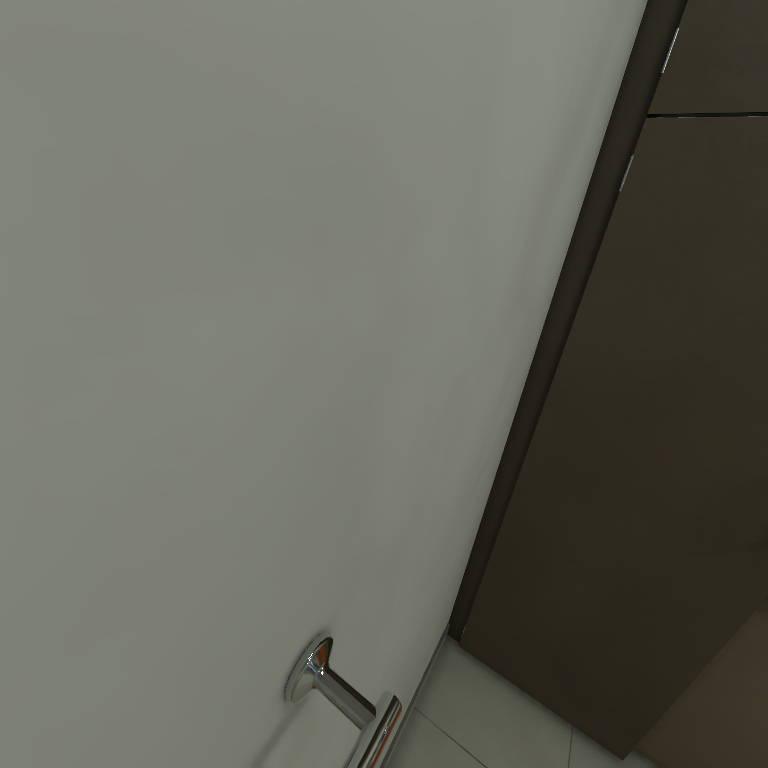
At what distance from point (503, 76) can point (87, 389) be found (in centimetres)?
29.8

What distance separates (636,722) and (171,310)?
1.579 metres

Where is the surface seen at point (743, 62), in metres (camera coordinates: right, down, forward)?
(0.583, -0.521, 0.571)

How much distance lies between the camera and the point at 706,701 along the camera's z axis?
95.5 centimetres

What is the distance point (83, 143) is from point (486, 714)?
5.336 ft

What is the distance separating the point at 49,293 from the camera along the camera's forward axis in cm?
7.9

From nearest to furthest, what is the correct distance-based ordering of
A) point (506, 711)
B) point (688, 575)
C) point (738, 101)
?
1. point (738, 101)
2. point (688, 575)
3. point (506, 711)

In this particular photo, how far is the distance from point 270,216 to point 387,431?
176mm

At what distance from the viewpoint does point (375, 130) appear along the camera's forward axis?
0.491ft

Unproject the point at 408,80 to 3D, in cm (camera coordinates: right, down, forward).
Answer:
(1.1, -13.5, 15.7)

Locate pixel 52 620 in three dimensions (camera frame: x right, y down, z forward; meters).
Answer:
(-0.096, 0.069, 0.102)

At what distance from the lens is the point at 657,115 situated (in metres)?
0.646

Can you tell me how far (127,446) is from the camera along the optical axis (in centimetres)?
10.4

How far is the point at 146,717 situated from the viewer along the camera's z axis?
14.7 cm

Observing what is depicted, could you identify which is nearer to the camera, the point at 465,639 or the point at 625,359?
the point at 625,359

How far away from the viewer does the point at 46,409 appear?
0.279 ft

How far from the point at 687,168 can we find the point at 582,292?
0.865 ft

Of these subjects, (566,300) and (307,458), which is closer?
(307,458)

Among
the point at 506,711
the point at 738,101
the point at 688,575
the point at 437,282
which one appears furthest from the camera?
the point at 506,711

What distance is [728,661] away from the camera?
2.940ft

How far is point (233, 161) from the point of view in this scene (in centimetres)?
10.4

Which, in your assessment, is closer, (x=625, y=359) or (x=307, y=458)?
(x=307, y=458)

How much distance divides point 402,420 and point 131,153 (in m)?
0.229
